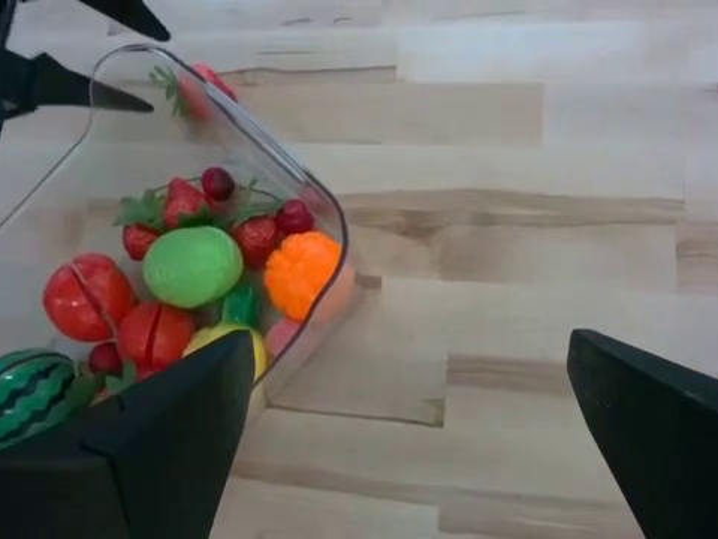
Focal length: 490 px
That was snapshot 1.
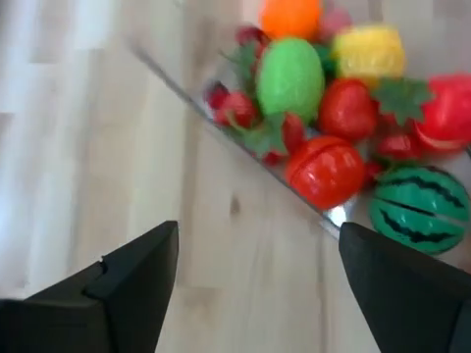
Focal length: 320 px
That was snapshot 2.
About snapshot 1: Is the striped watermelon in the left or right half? left
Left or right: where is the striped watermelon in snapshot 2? right
